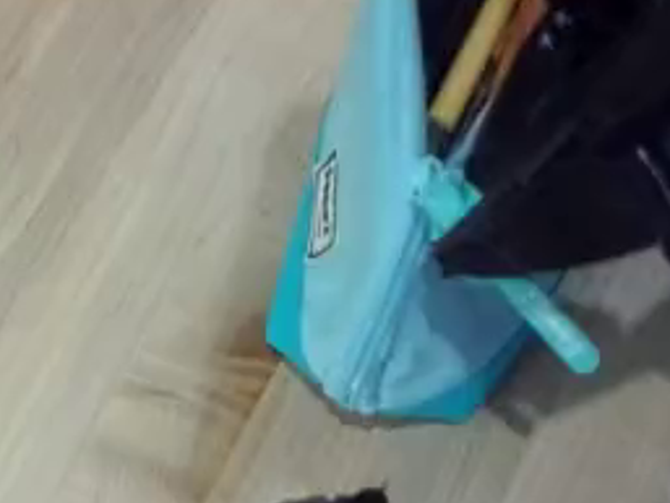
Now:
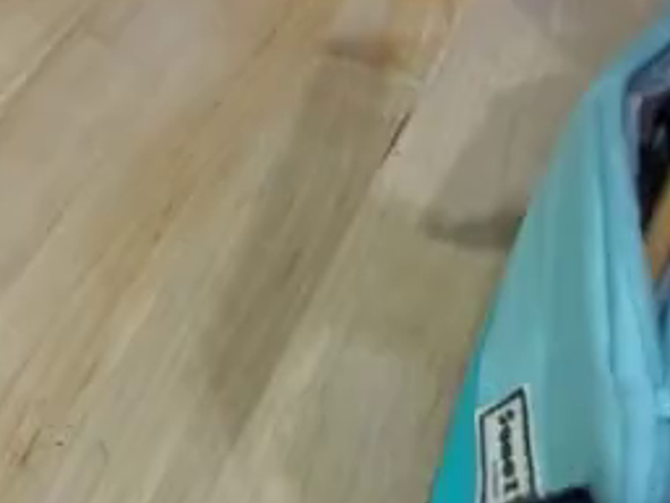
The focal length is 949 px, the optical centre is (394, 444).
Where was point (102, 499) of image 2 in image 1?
[13, 182]
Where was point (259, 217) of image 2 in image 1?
out of view
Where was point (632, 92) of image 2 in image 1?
out of view
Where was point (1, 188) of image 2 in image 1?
out of view
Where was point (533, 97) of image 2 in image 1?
out of view
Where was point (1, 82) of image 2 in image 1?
out of view
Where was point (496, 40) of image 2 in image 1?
out of view
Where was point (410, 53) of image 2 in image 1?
out of view
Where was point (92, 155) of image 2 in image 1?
out of view
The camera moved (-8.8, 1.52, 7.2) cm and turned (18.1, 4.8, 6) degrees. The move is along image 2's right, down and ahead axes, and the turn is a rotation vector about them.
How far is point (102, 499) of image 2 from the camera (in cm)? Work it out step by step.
Same point in image 1: (13, 182)
Lens distortion: small
With the camera's turn undone = (13, 182) rotated by (-18.1, -4.8, -6) degrees = (-80, 529)
Shift in x = -80 - 102 = -182 px
Pixels from centre = -80 - 394 = -474 px
Depth = (focal length · move right - pixels from centre · move ahead) / shift = (949 · (-8.8) - (-474) · 7.2) / (-182) = (-8351.2 - (-3412.8)) / (-182) = -4938.4 / (-182) = 27.1 cm
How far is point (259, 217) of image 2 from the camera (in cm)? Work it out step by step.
Same point in image 1: out of view, so can't triangulate
Estimated depth ≈ 32.7 cm
